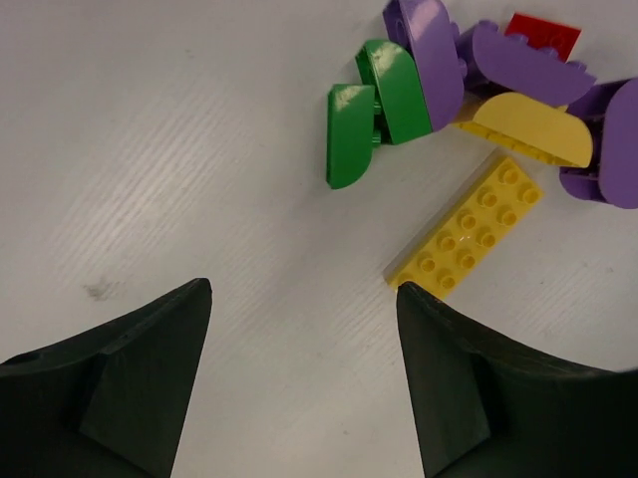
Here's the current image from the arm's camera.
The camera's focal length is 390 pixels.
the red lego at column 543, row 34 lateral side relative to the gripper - Right
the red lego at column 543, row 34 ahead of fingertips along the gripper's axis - 11.6 centimeters
